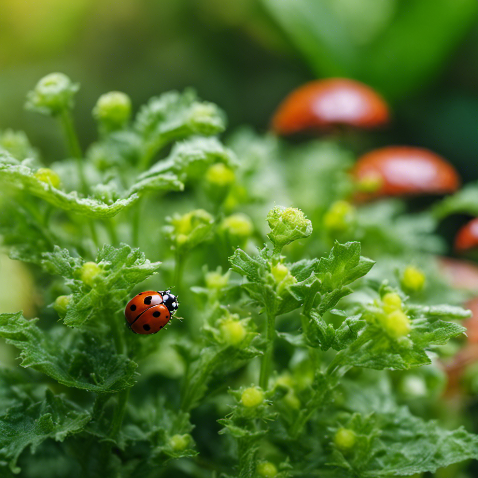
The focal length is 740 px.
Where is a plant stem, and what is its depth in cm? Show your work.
Position in the image: (269, 351)
Endpoints: (263, 389), (271, 312)
Span in pixels = √((271 − 263)² + (389 − 312)²) = 77 px
Actual span ≈ 1.0 cm
Distance from the camera = focal length × actual span / span in pixels = 740 × 1.0 / 77 = 9.6 cm
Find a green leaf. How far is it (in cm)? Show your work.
Position in the image: (402, 346)
Endpoints: (338, 360), (464, 327)
Span in pixels = √((464 − 338)² + (360 − 327)²) = 130 px
Actual span ≈ 1.7 cm
Distance from the camera = focal length × actual span / span in pixels = 740 × 1.7 / 130 = 9.7 cm
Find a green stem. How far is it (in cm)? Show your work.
Position in the image: (73, 145)
Endpoints: (63, 110), (86, 195)
Span in pixels = √((86 − 63)² + (195 − 110)²) = 88 px
Actual span ≈ 1.5 cm
Distance from the camera = focal length × actual span / span in pixels = 740 × 1.5 / 88 = 12.6 cm
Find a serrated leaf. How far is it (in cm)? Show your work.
Position in the image: (104, 284)
Endpoints: (71, 289), (160, 263)
Span in pixels = √((160 − 71)² + (289 − 263)²) = 93 px
Actual span ≈ 1.2 cm
Distance from the camera = focal length × actual span / span in pixels = 740 × 1.2 / 93 = 9.5 cm
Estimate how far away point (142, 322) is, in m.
0.097
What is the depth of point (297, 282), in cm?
9.6
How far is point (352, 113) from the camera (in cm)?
16.9
